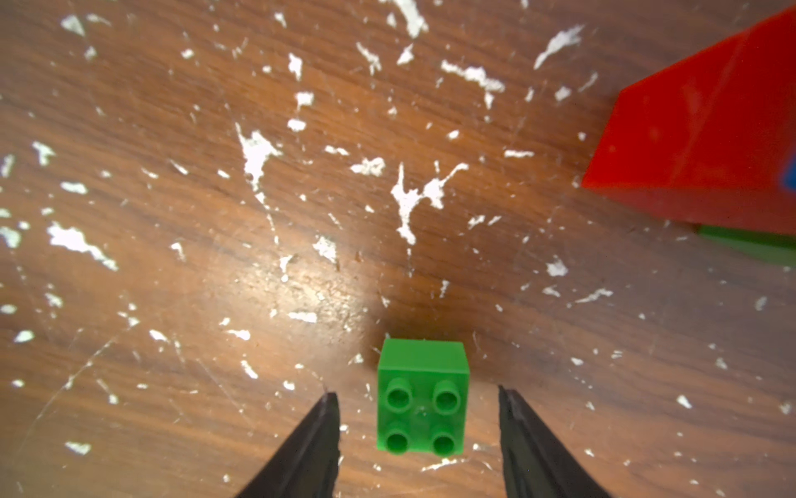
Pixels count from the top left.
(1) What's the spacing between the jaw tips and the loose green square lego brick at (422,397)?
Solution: 0.005 metres
